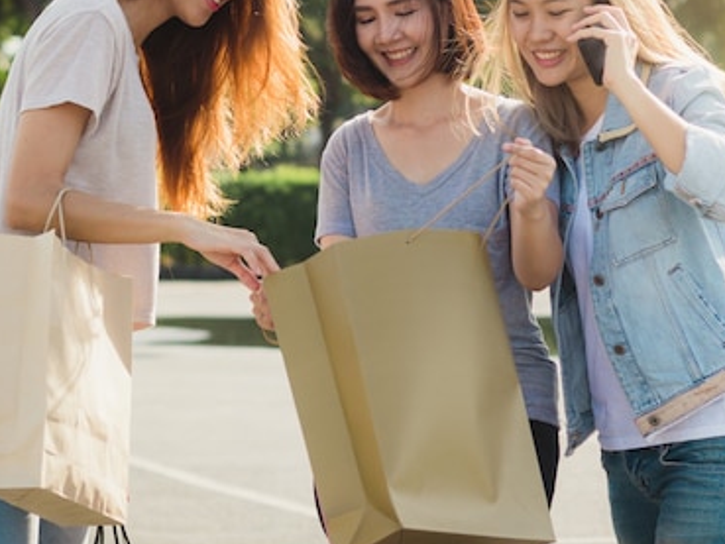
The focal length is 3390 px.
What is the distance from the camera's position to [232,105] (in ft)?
22.5

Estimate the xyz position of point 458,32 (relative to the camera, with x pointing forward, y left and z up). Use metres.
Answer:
(6.73, -0.19, 0.48)

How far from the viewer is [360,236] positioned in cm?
646

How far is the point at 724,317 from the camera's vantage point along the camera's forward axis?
5.84 metres

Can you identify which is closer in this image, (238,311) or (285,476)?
(285,476)

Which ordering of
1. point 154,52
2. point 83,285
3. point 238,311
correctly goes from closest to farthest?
1. point 83,285
2. point 154,52
3. point 238,311

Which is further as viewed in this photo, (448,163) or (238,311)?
(238,311)

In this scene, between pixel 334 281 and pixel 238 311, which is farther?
pixel 238 311

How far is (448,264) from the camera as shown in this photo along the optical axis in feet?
19.3

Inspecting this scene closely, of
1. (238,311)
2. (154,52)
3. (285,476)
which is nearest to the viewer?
(154,52)

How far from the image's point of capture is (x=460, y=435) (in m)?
5.64

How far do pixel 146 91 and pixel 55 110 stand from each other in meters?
0.82

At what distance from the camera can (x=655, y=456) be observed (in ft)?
19.6

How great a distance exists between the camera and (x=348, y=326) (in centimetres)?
573

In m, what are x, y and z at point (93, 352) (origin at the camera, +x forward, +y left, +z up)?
(5.54, 0.44, -0.13)

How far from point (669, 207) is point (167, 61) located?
1162mm

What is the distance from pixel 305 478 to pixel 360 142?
995 cm

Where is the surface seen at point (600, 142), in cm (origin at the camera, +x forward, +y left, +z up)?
(609, -43, 23)

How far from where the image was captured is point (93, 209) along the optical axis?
18.9ft

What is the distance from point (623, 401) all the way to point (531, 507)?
1.46ft

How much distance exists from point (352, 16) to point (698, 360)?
128 centimetres

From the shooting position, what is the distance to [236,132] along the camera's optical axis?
6.93 meters

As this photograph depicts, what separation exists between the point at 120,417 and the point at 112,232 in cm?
33
